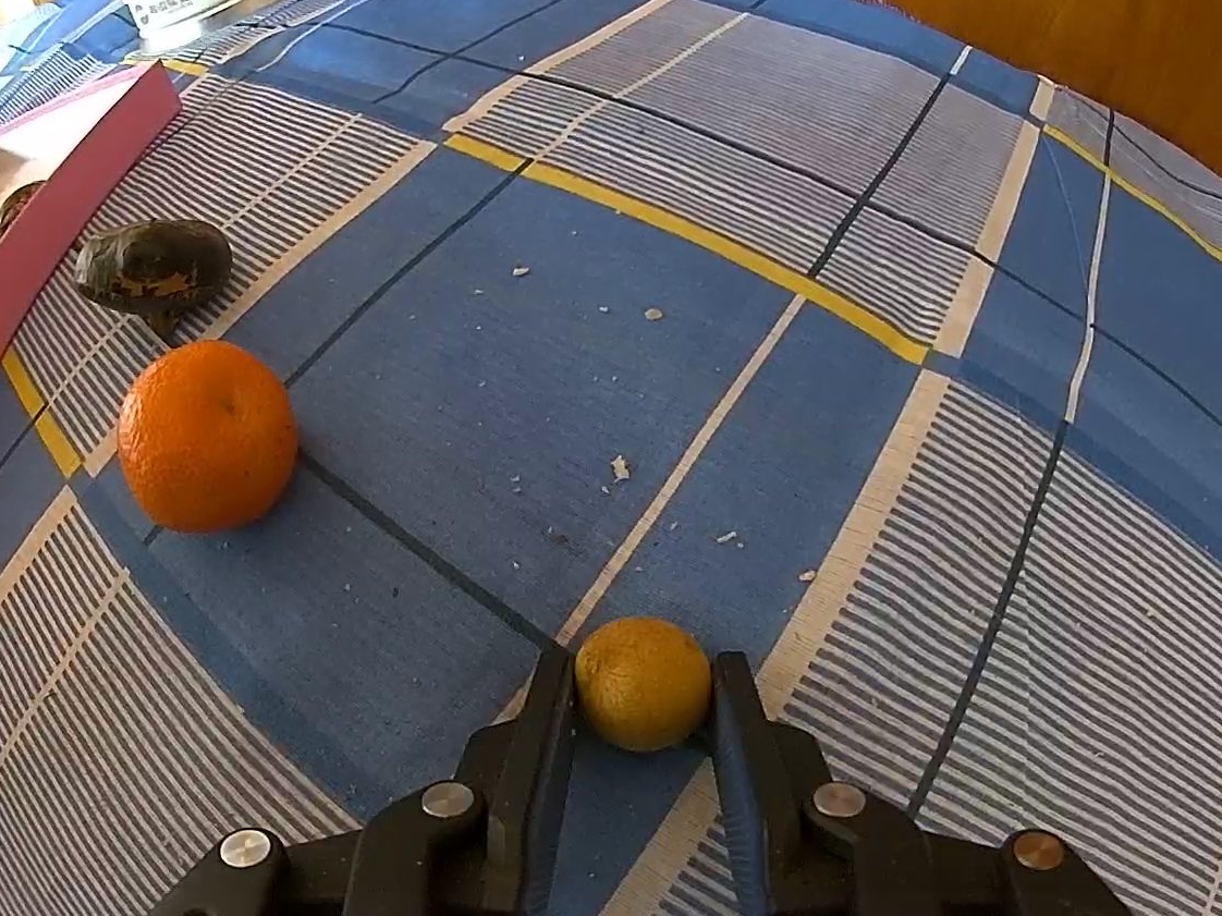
Query: To bring the small yellow-orange fruit seen at (645, 684) to the dark fruit seen at (155, 265), is the motion to the right or to the left in the image?
Result: Left.
Query: Considering the gripper fingers open to 1 centimetre, is the small yellow-orange fruit seen at (645, 684) narrow enough to fit between them?
Result: No.
Query: Determine whether the small yellow-orange fruit seen at (645, 684) is down or up from the dark fruit seen at (155, 265) in the image.
Result: Down.
